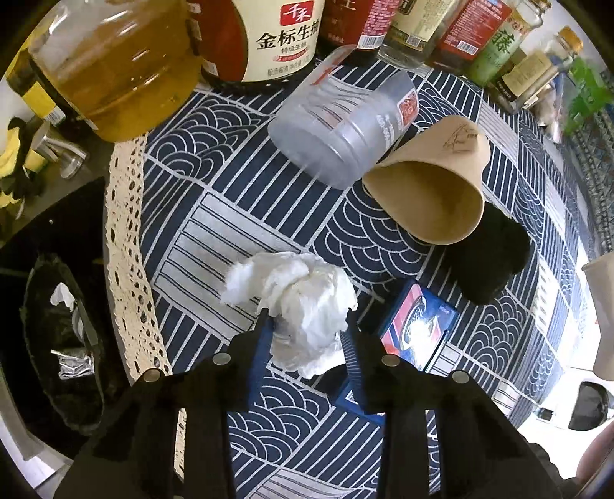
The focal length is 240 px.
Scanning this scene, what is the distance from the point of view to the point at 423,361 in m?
0.12

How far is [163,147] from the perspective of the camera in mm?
141

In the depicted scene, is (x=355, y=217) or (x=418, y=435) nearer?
(x=418, y=435)

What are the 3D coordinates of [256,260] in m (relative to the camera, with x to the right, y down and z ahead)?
(-0.028, 0.003, 0.128)

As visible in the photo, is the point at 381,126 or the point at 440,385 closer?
the point at 440,385

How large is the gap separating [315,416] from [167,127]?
0.785 feet

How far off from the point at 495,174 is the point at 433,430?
24.8 cm

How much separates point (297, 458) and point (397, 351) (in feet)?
0.36

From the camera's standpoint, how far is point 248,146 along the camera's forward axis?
14.7 cm

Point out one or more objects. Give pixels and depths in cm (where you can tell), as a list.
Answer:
- crumpled white tissue (295, 303): 10.0 cm
- counter (499, 184): 17.4 cm
- toppled clear plastic bottle (345, 123)
- black-lined trash bin (65, 345)
- small blue packet (418, 326): 12.6 cm
- brown paper cup (433, 191): 14.7 cm

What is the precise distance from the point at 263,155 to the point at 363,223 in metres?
0.08

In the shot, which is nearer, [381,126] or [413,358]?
[381,126]

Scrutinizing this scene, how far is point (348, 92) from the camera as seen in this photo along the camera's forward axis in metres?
0.16

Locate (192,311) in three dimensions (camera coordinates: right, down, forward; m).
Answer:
(-0.071, 0.034, 0.132)

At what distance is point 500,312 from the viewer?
0.516ft

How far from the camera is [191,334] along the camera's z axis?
0.427 ft

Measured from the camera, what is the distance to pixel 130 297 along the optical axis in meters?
0.12

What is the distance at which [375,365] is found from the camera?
74 millimetres
